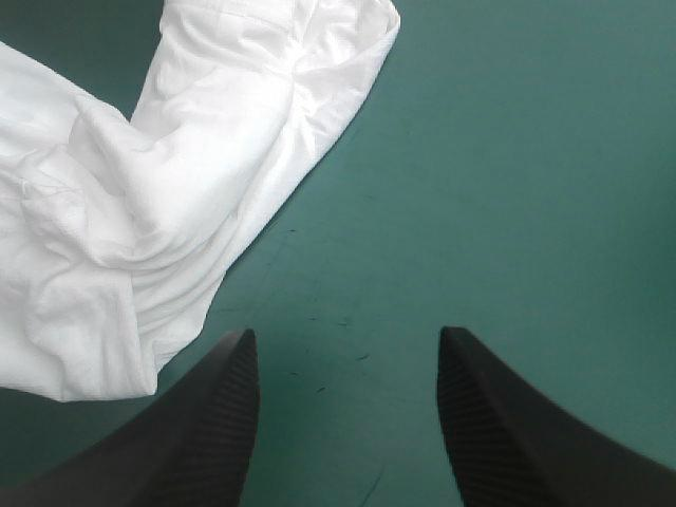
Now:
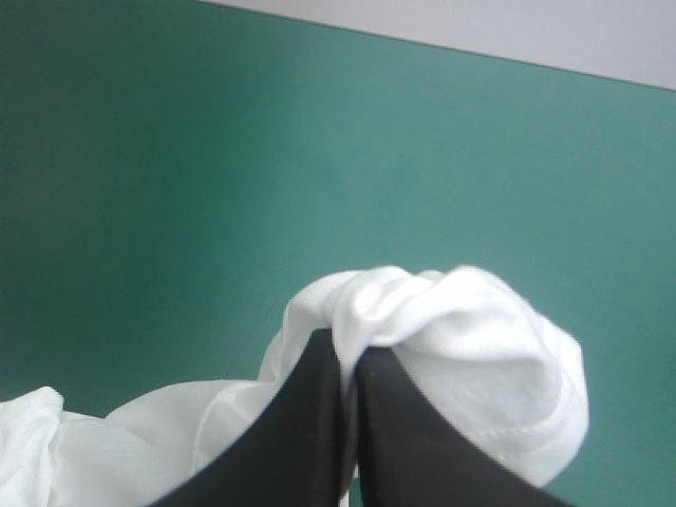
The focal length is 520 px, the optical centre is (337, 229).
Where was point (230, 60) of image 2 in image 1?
out of view
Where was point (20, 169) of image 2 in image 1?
out of view
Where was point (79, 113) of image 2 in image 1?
out of view
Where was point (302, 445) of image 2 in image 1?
on the gripper
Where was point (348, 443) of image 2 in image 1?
on the gripper
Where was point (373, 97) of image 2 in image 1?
out of view
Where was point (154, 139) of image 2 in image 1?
out of view
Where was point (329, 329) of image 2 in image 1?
moved
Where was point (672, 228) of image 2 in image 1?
out of view
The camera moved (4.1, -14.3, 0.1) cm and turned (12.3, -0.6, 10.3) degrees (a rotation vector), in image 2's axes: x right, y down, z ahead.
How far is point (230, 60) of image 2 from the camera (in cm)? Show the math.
Match in image 1: out of view, so can't triangulate
Depth by eye ≈ 52.3 cm
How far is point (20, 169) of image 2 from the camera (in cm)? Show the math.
Match in image 1: out of view, so can't triangulate
Depth by eye ≈ 44.9 cm
